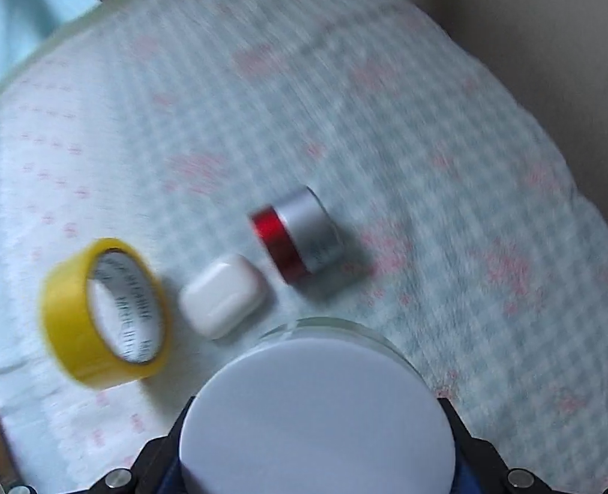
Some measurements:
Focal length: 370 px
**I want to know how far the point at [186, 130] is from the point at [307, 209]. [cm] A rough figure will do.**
16cm

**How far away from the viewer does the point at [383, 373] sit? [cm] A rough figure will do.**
7cm

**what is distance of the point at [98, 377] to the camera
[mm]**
190mm

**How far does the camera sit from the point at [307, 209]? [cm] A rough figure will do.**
21cm

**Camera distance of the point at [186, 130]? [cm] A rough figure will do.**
30cm

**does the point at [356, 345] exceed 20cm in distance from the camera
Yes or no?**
no

